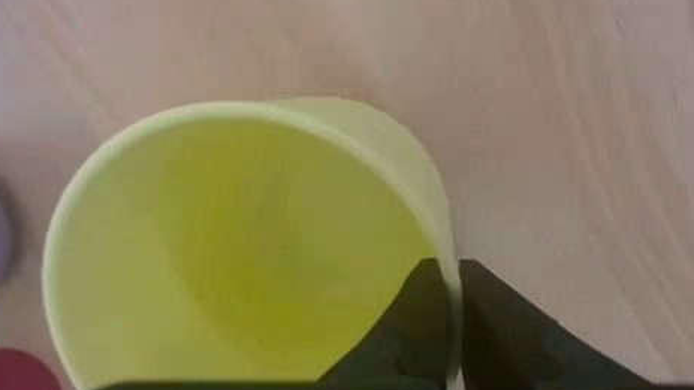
[INFO] measured distance the point at 548,278 to the yellow-green mug located at 250,244: 15.7 cm
[INFO] camera depth of the point at 441,327: 7.7 cm
[INFO] dist the point at 441,327 to the point at 222,67: 20.3 cm
[INFO] the point at 314,84 ↔ the point at 600,347 distance: 19.9 cm
[INFO] more distant: the yellow-green mug located at 250,244 or the point at 548,278: the point at 548,278
[INFO] range to the point at 450,332: 8.9 cm
[INFO] distance camera to the point at 222,67: 24.5 cm
[INFO] the point at 314,84 z-depth: 23.7 cm
